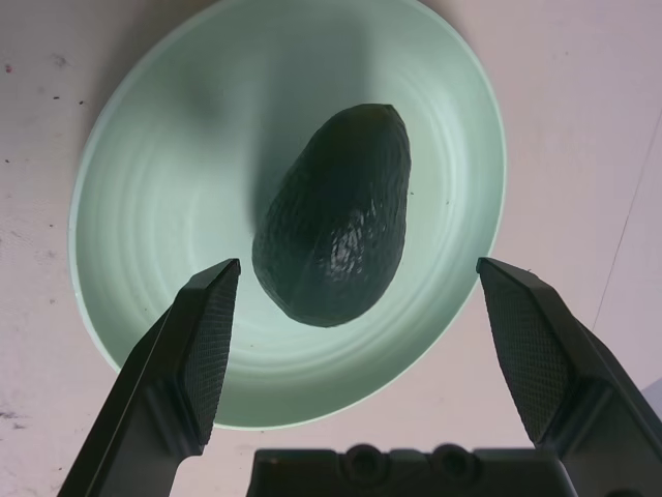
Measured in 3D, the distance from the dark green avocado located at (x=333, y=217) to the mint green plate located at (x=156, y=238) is 8.8 cm.
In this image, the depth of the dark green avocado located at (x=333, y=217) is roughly 12.1 cm.
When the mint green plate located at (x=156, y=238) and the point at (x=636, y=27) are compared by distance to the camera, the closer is the mint green plate located at (x=156, y=238).
